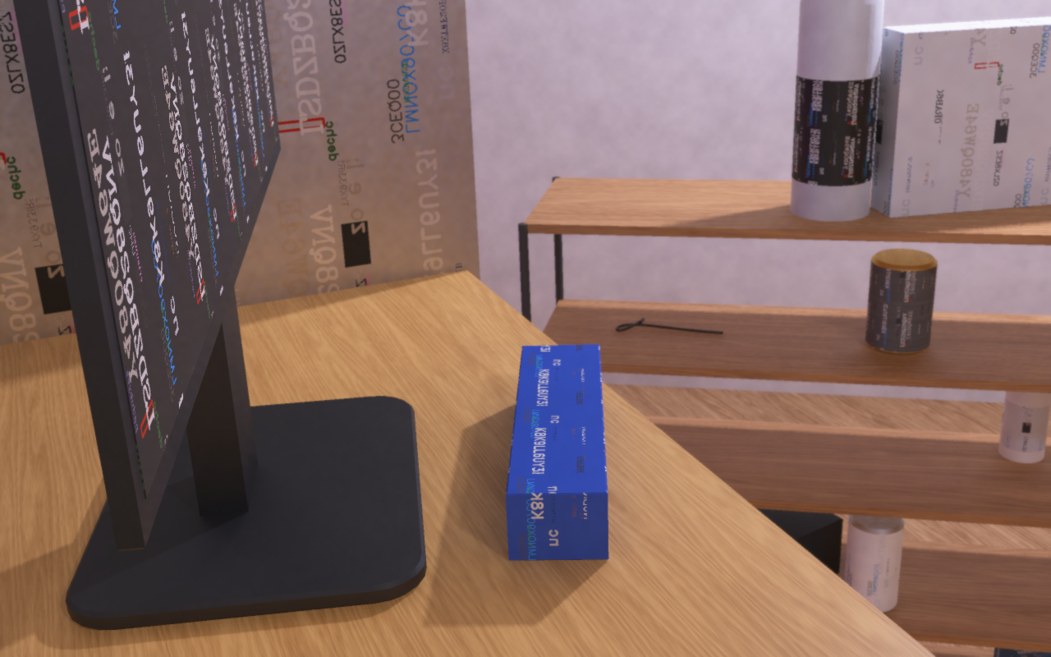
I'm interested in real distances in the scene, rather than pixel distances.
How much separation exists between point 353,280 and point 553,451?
41.4cm

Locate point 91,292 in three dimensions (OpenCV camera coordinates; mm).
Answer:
(-116, -10, 311)

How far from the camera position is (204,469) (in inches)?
23.65

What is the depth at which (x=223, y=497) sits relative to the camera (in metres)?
0.608

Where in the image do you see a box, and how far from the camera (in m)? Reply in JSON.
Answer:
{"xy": [558, 457], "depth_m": 0.597}

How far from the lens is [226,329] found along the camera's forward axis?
0.585 metres

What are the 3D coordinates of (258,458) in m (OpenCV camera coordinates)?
(-0.153, 0.075, 0.669)

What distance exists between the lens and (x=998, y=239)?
123.3 cm

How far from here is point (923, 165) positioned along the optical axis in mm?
1284

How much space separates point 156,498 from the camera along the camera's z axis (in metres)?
0.359

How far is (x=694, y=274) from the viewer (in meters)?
2.852

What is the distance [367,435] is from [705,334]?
824 millimetres

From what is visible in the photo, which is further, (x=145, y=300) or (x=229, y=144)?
(x=229, y=144)

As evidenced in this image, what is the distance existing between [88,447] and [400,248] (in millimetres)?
342

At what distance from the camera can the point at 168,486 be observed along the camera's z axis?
2.106 ft

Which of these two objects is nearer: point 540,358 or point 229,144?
point 229,144

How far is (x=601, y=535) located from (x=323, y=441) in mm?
198

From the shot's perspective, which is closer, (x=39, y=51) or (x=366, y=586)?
(x=39, y=51)
